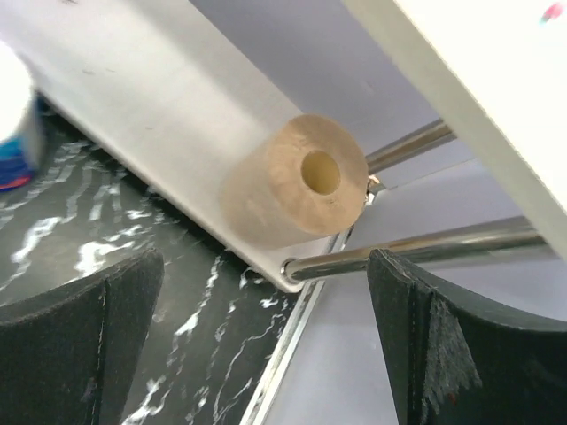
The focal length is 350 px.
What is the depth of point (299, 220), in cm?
29.0
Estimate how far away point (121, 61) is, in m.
0.35
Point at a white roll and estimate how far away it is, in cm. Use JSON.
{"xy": [22, 142], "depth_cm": 27.6}
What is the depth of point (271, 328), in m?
0.43
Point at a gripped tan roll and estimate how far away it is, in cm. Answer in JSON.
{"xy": [296, 192], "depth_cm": 28.7}
